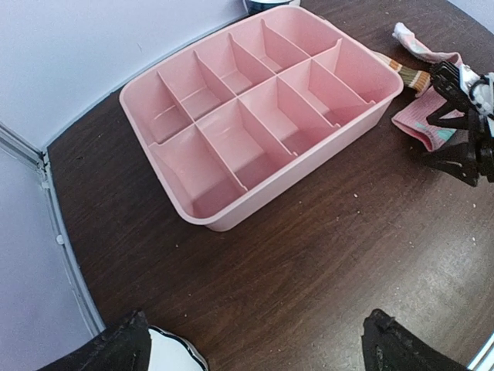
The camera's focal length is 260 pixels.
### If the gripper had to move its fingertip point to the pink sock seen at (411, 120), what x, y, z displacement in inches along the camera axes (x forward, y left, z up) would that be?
(9.0, -9.0, 6.3)

